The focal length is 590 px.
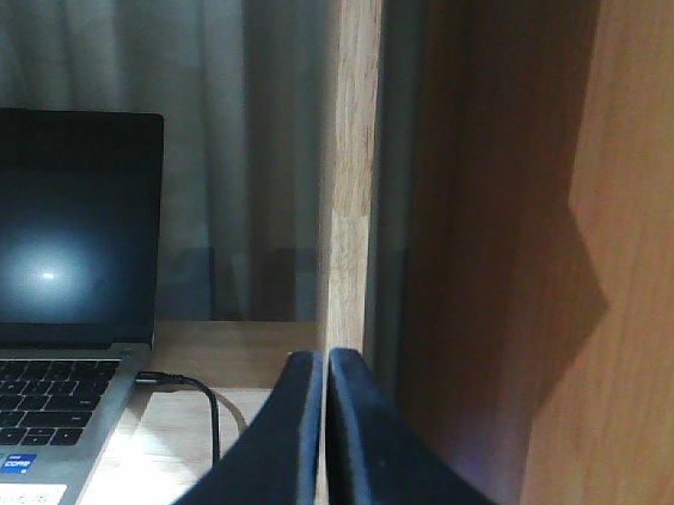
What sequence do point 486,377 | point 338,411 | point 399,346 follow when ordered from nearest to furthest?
1. point 338,411
2. point 486,377
3. point 399,346

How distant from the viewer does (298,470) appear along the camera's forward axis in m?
0.074

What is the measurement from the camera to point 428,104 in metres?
0.663

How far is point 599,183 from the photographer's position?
13.35 inches

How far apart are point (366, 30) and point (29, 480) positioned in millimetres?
319

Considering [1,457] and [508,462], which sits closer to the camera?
[1,457]

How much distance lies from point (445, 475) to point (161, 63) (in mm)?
626

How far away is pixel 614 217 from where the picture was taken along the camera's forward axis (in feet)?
1.077

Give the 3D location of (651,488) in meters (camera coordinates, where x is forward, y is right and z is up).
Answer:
(0.312, 0.161, -0.122)

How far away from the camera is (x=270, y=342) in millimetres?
606

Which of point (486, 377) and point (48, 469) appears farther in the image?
point (486, 377)

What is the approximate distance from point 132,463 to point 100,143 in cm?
30.3

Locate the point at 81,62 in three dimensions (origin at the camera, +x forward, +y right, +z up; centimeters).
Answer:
(60.7, -26.3, 19.6)

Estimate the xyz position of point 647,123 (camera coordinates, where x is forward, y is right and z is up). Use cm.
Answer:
(30.3, 15.5, 6.5)

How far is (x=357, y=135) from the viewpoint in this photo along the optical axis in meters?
0.256

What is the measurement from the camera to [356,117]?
0.257m

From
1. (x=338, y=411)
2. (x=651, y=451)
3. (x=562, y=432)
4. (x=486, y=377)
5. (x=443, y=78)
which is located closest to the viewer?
(x=338, y=411)

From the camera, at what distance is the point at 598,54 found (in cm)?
33.8

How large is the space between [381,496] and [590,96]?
1.088 ft

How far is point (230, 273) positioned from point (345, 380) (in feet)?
1.983

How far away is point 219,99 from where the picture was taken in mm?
646

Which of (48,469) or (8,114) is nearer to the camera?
(48,469)

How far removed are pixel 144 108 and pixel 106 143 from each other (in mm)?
86
